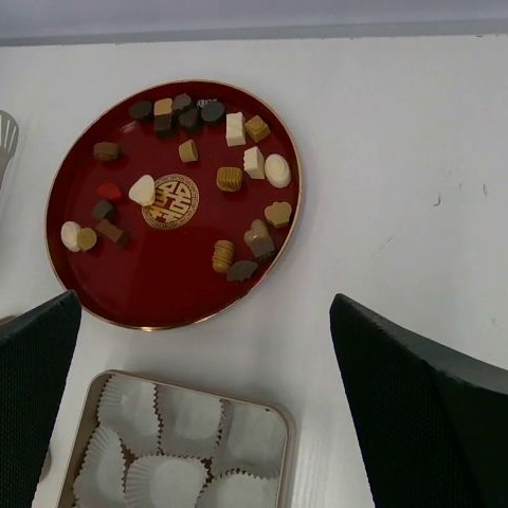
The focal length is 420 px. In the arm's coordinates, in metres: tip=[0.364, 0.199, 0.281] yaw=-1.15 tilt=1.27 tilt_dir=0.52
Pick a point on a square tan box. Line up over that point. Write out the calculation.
Square tan box: at (88, 423)
Going straight down, the gripper lands at: (291, 374)
Offset right in the image ≈ -0.184 m
Offset up in the image ≈ -0.044 m
Image right, in the arm's axes = (cos(yaw), sin(yaw)) = (cos(-1.15), sin(-1.15)) = (0.408, -0.913)
Image up, in the arm's axes = (-sin(yaw), cos(yaw)) = (0.913, 0.408)
Move = offset right · image right + offset up · image up = -0.184 · (0.408, -0.913) + (-0.044) · (0.913, 0.408) = (-0.115, 0.150) m
Target = tip + move = (0.364, 0.199) + (-0.115, 0.150) = (0.249, 0.349) m
Length of the move = √((-0.115)² + 0.150²) = 0.189 m
Lined up to begin with (within 0.02 m)? 0.189 ≥ 0.02, so no
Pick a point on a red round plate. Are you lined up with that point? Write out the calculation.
Red round plate: at (159, 283)
Going straight down, the gripper lands at: (291, 374)
Offset right in the image ≈ -0.131 m
Offset up in the image ≈ 0.096 m
Image right, in the arm's axes = (cos(yaw), sin(yaw)) = (cos(-1.15), sin(-1.15)) = (0.408, -0.913)
Image up, in the arm's axes = (-sin(yaw), cos(yaw)) = (0.913, 0.408)
Move = offset right · image right + offset up · image up = -0.131 · (0.408, -0.913) + 0.096 · (0.913, 0.408) = (0.034, 0.159) m
Target = tip + move = (0.364, 0.199) + (0.034, 0.159) = (0.398, 0.358) m
Length of the move = √(0.034² + 0.159²) = 0.163 m
Lined up (within 0.02 m)? 0.163 ≥ 0.02, so no
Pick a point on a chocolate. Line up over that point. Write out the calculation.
Chocolate: at (140, 111)
Going straight down, the gripper lands at: (291, 374)
Offset right in the image ≈ -0.162 m
Offset up in the image ≈ 0.317 m
Image right, in the arm's axes = (cos(yaw), sin(yaw)) = (cos(-1.15), sin(-1.15)) = (0.408, -0.913)
Image up, in the arm's axes = (-sin(yaw), cos(yaw)) = (0.913, 0.408)
Move = offset right · image right + offset up · image up = -0.162 · (0.408, -0.913) + 0.317 · (0.913, 0.408) = (0.223, 0.277) m
Target = tip + move = (0.364, 0.199) + (0.223, 0.277) = (0.587, 0.476) m
Length of the move = √(0.223² + 0.277²) = 0.356 m
Lined up to begin with (within 0.02 m)? 0.356 ≥ 0.02, so no
